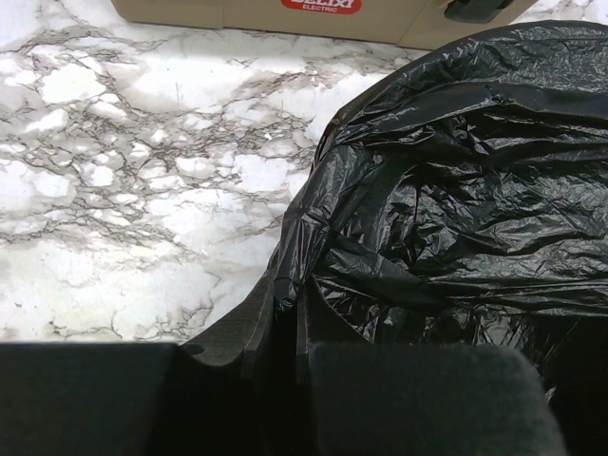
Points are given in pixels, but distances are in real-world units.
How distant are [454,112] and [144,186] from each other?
1.043ft

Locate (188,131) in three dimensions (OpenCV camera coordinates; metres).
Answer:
(-0.124, -0.105, 0.387)

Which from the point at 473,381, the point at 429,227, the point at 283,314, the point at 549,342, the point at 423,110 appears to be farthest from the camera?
the point at 549,342

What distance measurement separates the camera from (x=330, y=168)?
0.451ft

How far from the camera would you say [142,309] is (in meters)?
0.360

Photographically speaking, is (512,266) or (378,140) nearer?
(378,140)

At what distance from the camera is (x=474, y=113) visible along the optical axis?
14.6cm

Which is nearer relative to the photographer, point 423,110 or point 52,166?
point 423,110

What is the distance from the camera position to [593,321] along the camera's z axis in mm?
198

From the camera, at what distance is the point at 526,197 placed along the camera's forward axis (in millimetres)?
179

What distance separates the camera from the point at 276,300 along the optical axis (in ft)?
0.372

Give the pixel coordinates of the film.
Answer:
(456, 190)

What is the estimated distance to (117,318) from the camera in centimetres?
35.4

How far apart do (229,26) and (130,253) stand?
26.0 cm

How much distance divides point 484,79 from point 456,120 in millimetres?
18

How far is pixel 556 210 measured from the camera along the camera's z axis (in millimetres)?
182

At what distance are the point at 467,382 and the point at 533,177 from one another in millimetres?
177

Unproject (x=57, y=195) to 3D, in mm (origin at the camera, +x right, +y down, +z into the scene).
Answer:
(-242, -36, 356)
